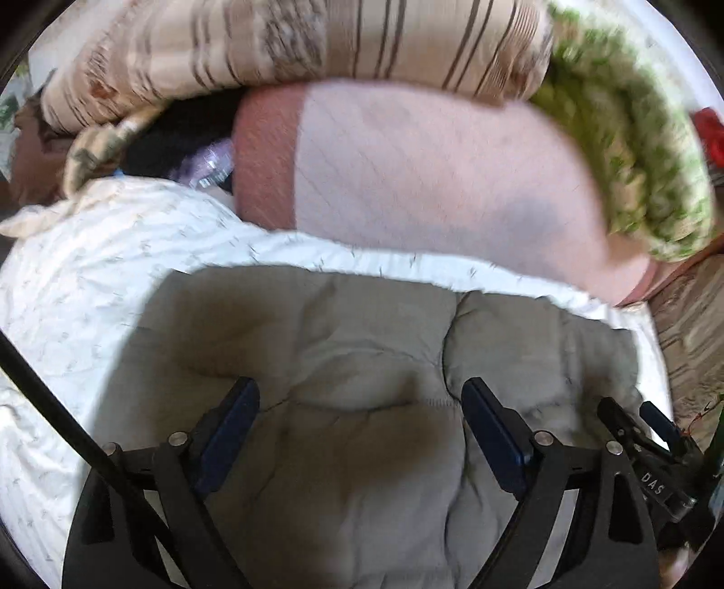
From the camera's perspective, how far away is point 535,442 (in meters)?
0.065

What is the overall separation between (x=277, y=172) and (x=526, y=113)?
32.9 centimetres

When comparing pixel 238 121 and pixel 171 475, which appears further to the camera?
pixel 238 121

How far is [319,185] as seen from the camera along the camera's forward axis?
0.282 m

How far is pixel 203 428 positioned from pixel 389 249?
0.293 meters

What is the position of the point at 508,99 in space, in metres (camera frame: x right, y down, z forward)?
(0.172, -0.236, 0.224)

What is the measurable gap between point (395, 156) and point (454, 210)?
8.8 centimetres

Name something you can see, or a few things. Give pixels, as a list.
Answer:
- white printed sheet (81, 281)

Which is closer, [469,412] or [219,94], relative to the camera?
[469,412]

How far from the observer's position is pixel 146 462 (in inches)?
2.14

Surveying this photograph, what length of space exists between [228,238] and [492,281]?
32.7 cm

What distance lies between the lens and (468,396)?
103 millimetres

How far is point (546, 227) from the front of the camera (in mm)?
287

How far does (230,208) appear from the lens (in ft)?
1.093

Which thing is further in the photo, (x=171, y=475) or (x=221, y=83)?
(x=221, y=83)

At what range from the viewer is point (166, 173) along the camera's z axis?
11.87 inches

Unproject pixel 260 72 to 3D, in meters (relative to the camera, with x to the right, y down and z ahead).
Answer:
(-0.105, -0.244, 0.206)

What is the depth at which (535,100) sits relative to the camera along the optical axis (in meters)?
0.295
